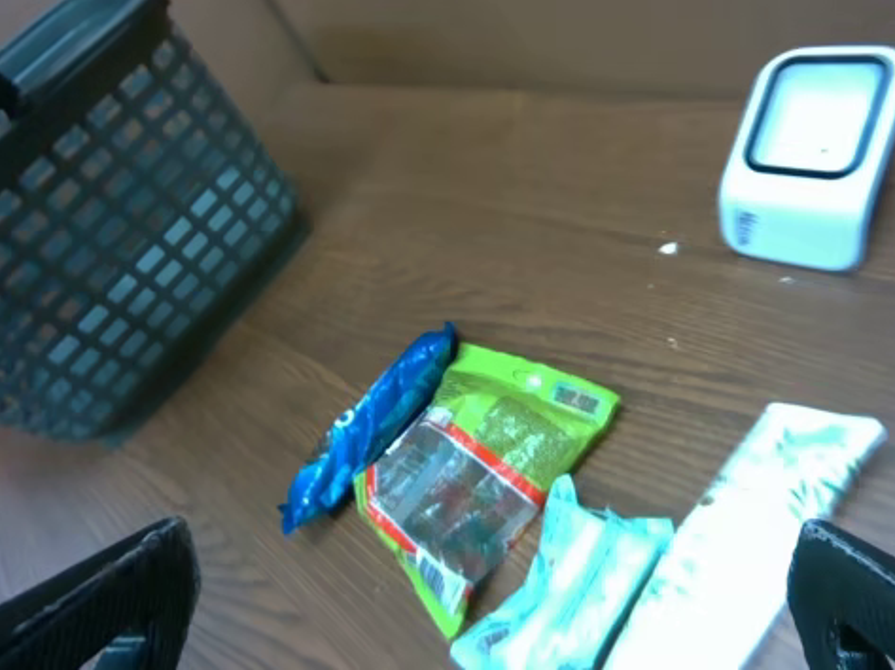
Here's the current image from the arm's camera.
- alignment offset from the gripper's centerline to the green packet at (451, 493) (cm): 2.7 left and 19.0 down
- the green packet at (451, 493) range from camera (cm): 39.5
